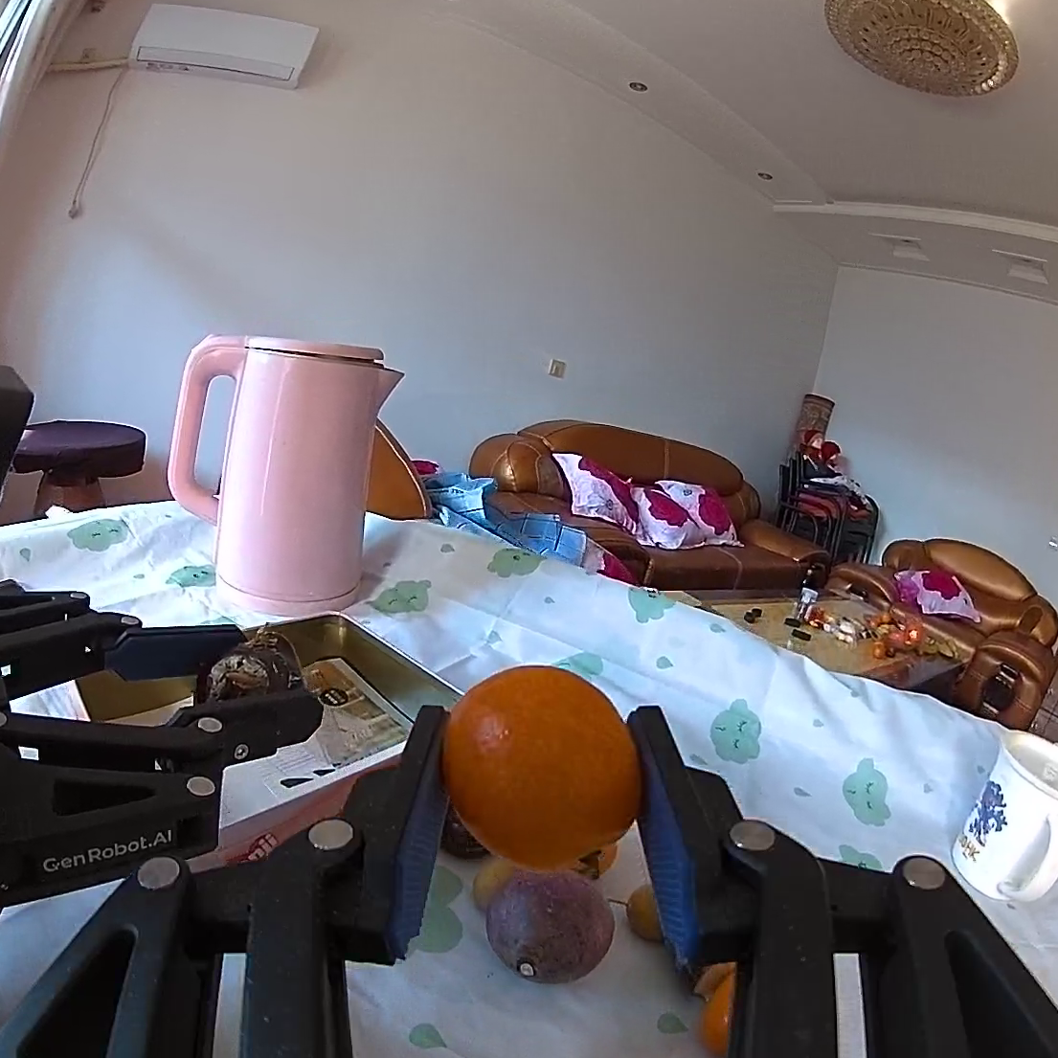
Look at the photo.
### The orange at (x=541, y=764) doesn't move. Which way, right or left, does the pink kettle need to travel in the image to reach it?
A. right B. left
A

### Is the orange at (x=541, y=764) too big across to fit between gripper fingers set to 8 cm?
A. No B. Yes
A

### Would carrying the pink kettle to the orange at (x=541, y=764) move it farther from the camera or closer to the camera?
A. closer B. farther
A

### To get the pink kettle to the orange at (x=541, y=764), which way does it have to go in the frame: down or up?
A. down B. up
A

